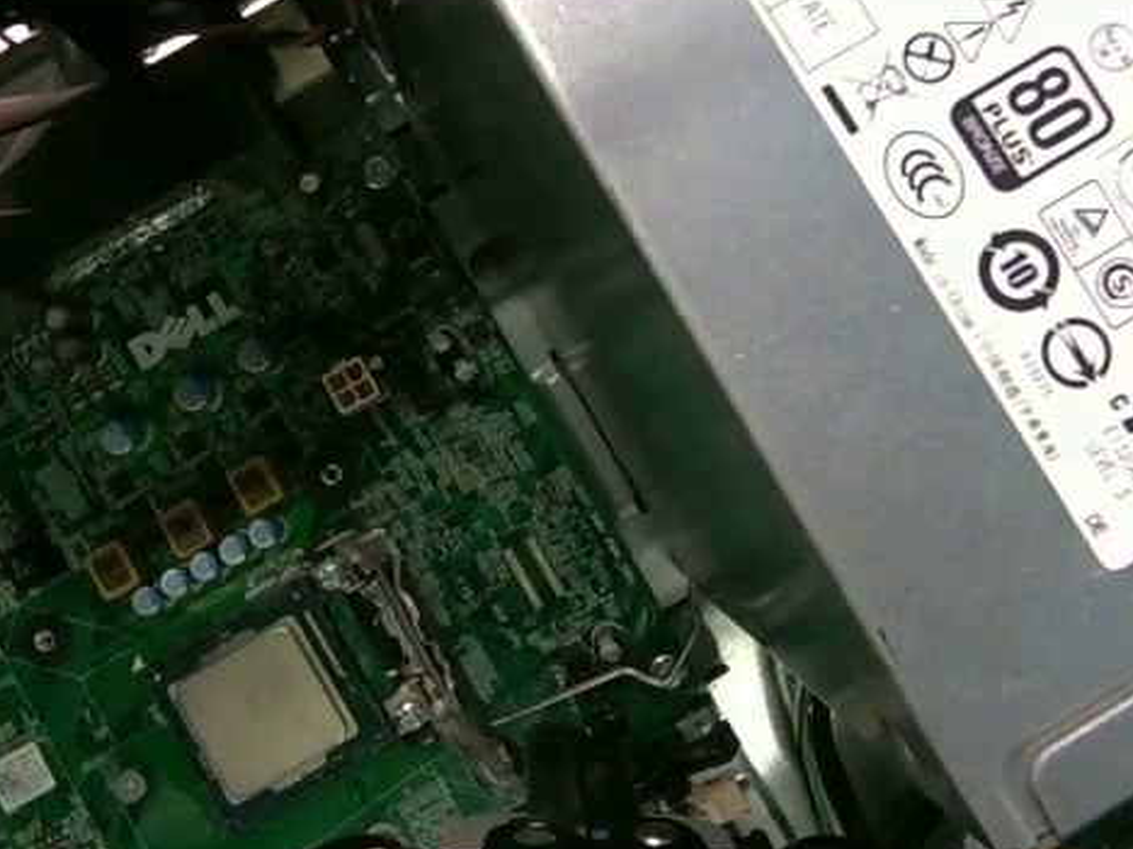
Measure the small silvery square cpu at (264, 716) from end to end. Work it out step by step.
Actual size ≈ 3.5 cm
Endpoints: (223, 642), (301, 780)
Size in the image = √((301 − 223)² + (780 − 642)²) = 159 px
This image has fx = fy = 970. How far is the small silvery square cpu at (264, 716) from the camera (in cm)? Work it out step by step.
Depth = focal length × actual size ÷ size in the image = 970 × 3.5 ÷ 159 = 21.4 cm
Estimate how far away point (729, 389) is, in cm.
7.9
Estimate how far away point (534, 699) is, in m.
0.22
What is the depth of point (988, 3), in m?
0.08
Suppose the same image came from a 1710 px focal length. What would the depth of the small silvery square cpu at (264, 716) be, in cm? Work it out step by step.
Depth = focal length × actual size ÷ size in the image = 1710 × 3.5 ÷ 159 = 37.6 cm
